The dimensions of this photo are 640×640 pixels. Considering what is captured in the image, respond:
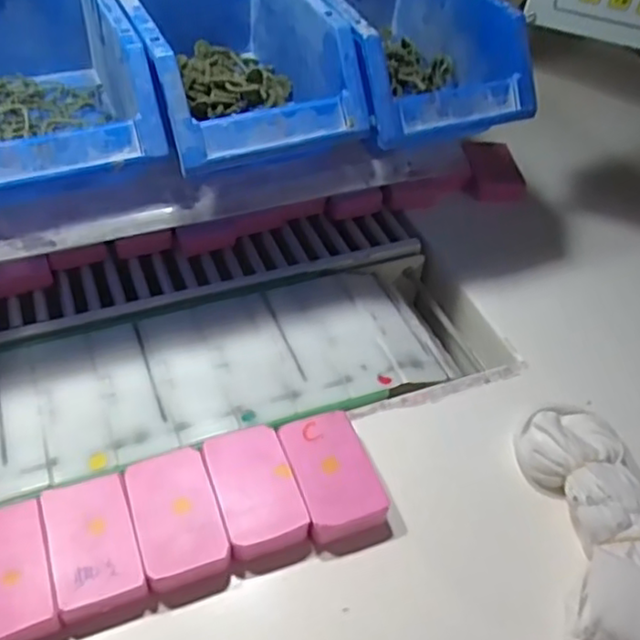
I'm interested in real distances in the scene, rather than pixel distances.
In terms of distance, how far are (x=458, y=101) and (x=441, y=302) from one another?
182 mm

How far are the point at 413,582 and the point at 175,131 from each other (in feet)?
0.93

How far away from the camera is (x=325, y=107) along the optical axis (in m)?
0.41

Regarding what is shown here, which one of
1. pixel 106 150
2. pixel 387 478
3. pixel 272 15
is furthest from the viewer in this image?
pixel 272 15

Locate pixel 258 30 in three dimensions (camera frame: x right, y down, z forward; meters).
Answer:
(-0.047, -0.224, 0.511)

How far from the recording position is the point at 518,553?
1.244ft

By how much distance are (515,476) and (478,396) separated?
62mm

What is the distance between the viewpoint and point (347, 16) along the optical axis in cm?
41.4

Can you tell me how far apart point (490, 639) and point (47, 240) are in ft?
1.06

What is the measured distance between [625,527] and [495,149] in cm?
40.5

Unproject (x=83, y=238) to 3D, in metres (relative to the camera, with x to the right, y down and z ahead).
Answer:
(-0.138, -0.048, 0.382)

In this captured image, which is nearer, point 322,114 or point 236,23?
point 322,114

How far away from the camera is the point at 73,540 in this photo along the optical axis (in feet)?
1.14

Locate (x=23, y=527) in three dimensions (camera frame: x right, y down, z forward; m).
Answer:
(-0.159, 0.111, 0.349)

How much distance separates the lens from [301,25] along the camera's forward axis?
0.44m

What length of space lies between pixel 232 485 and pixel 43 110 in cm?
27.9

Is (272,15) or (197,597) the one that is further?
(272,15)

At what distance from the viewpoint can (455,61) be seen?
0.50m

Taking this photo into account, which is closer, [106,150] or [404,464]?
[106,150]

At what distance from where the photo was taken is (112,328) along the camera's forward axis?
465 mm

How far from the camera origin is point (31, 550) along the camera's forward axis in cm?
34.1

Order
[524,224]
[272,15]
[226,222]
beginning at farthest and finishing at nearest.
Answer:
[524,224] > [226,222] > [272,15]

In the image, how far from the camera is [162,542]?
1.145 ft
